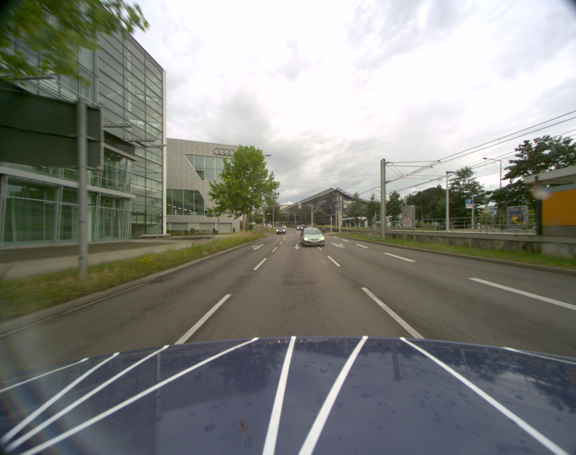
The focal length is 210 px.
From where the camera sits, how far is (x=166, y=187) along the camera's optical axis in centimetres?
2999

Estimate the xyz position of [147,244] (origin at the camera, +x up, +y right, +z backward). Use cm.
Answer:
(-141, -1188, -1830)

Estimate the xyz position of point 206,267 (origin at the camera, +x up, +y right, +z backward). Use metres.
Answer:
(-1.82, -3.69, -9.74)

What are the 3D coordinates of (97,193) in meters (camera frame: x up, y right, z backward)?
(2.56, -14.54, -16.74)

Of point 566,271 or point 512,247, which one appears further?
point 512,247

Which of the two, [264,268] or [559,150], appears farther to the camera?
[559,150]

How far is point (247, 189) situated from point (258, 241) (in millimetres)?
6282

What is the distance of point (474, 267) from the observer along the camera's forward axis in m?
7.79

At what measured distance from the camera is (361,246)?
16398mm

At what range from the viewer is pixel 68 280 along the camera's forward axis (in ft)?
18.7

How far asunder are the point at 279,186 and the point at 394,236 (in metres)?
13.8

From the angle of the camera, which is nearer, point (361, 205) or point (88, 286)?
point (88, 286)

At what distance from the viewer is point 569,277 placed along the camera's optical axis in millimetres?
5869

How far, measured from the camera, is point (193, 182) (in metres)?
54.7

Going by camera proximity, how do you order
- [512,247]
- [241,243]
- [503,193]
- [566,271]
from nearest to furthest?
[566,271], [512,247], [241,243], [503,193]

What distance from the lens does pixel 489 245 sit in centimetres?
1062

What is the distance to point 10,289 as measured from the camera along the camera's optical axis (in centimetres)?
477

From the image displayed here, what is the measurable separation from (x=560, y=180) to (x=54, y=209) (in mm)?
26574

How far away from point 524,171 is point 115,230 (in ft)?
162

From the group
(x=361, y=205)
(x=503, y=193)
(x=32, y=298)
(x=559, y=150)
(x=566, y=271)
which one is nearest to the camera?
(x=32, y=298)

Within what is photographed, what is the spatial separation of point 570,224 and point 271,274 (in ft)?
37.4

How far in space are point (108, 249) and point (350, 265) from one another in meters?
14.6

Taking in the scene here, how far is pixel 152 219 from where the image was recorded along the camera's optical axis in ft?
95.5
